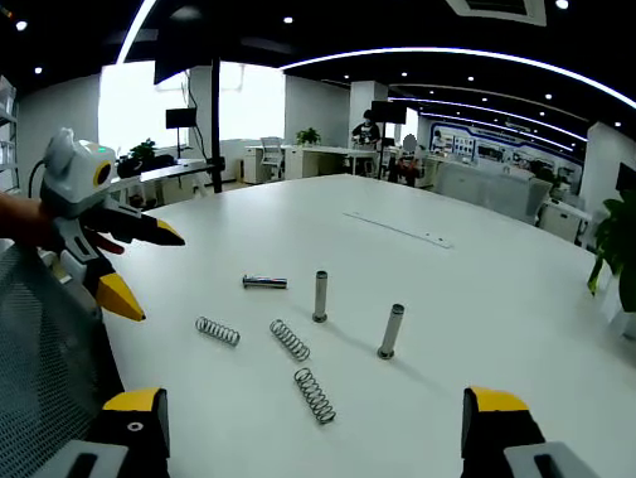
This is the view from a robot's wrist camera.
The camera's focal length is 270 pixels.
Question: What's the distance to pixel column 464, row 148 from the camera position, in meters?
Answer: 5.15 m.

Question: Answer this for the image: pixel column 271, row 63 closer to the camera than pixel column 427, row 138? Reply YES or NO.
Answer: YES

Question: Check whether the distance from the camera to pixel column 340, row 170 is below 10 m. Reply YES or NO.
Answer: YES

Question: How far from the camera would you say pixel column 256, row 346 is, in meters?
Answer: Looks like 0.24 m.

